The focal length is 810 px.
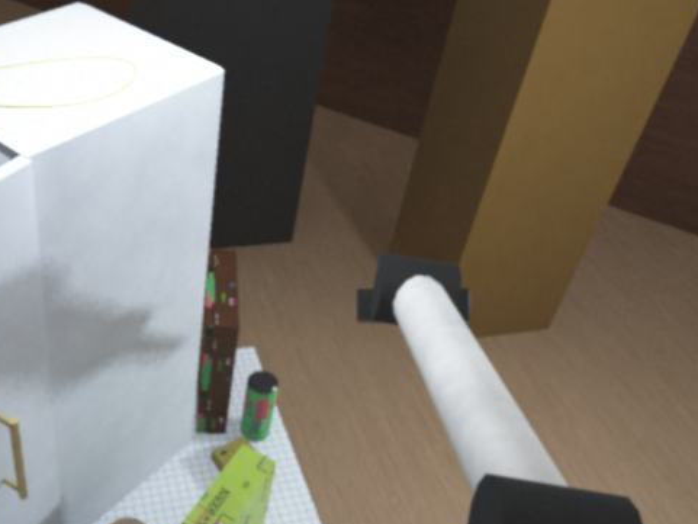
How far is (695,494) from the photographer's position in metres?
2.413

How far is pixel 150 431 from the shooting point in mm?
1239

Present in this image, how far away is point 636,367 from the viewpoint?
9.186 feet

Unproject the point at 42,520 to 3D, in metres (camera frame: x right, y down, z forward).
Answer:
(-0.424, 0.359, 1.065)

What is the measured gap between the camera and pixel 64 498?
1112mm

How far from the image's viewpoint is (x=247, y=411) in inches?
54.09

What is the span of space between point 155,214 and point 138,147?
0.368ft

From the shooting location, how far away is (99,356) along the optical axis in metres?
1.020

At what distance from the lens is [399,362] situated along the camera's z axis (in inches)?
102.71

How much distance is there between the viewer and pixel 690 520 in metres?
2.334

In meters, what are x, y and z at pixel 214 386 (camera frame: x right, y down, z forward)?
(-0.227, 0.210, 1.334)

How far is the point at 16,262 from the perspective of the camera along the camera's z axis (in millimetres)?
792

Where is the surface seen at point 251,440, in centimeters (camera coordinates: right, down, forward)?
(-17.3, 31.6, 140.9)
